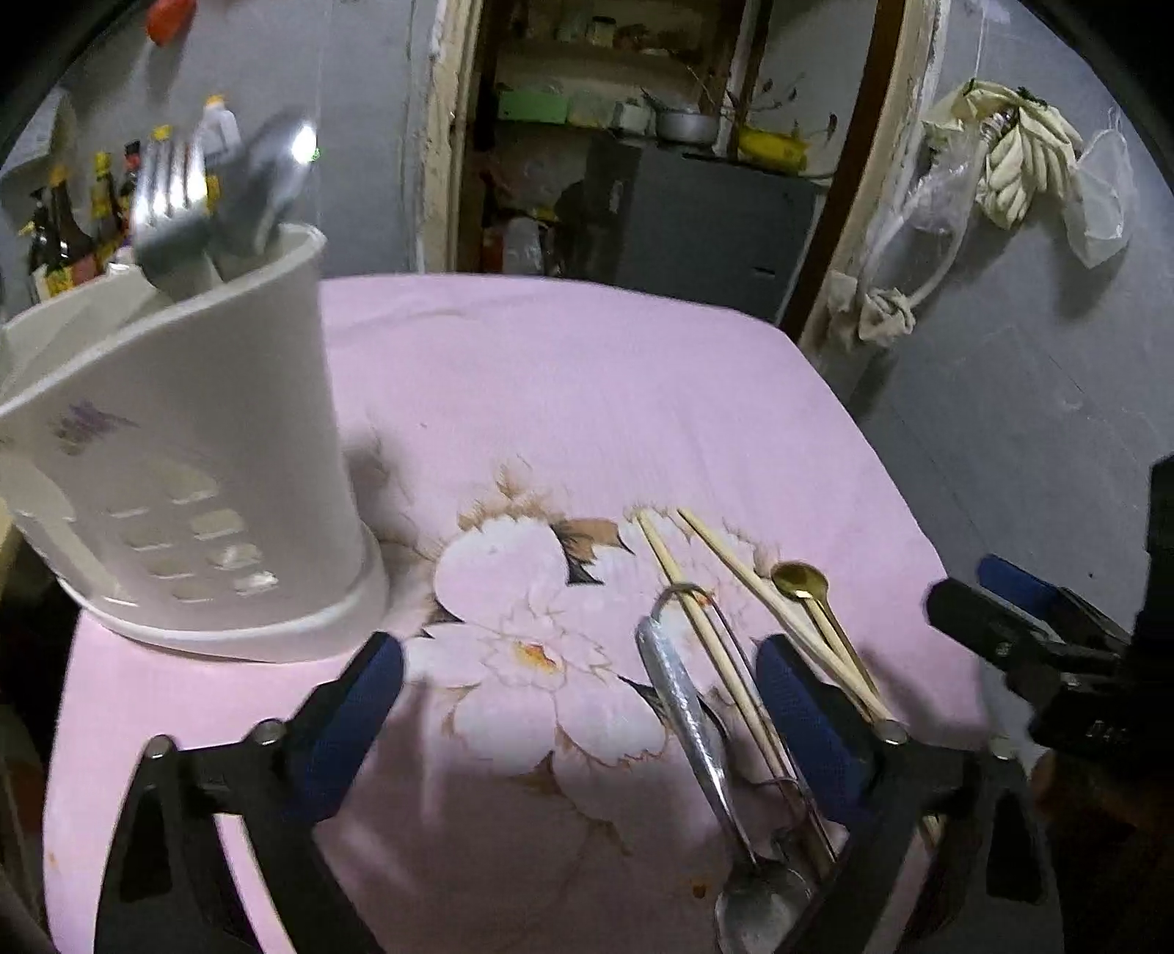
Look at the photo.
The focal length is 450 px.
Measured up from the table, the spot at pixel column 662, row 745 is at 0.0 cm.
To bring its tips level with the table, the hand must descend 2.6 cm.
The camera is 14.6 cm above the table.
